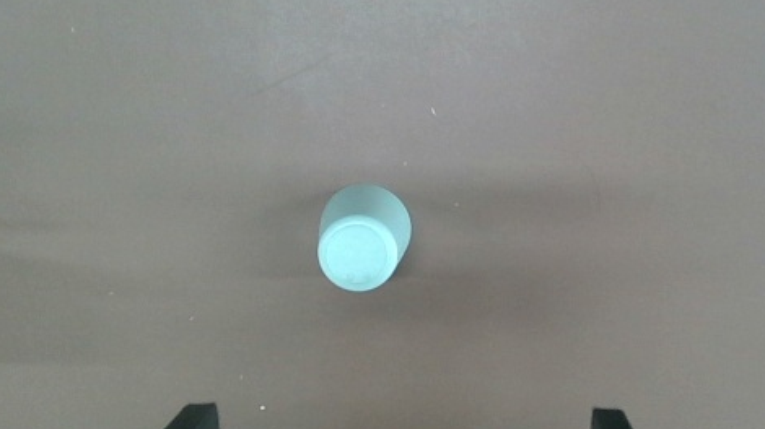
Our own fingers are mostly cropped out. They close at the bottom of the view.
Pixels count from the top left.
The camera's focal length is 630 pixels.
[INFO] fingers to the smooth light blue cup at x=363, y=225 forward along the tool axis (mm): 275
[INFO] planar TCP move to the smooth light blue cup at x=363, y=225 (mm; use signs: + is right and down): [-48, -7]
